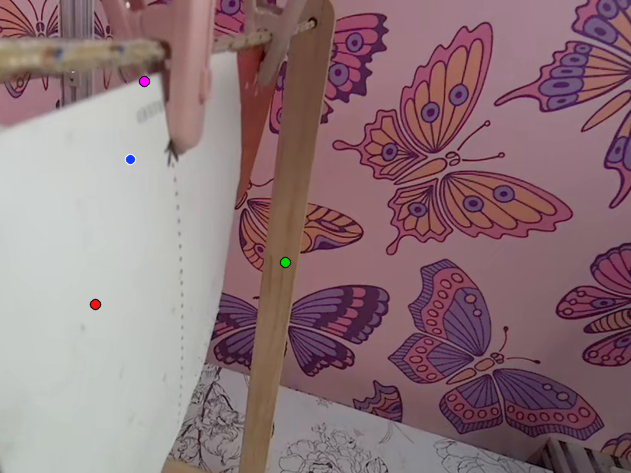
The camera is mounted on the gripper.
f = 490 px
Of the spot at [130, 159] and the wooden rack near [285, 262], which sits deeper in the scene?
The wooden rack near [285, 262].
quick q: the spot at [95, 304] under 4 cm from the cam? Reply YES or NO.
NO.
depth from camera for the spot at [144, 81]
About 10.0 cm.
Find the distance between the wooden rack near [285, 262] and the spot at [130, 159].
About 29.9 cm.
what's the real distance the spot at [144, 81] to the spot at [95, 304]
About 4.6 cm.
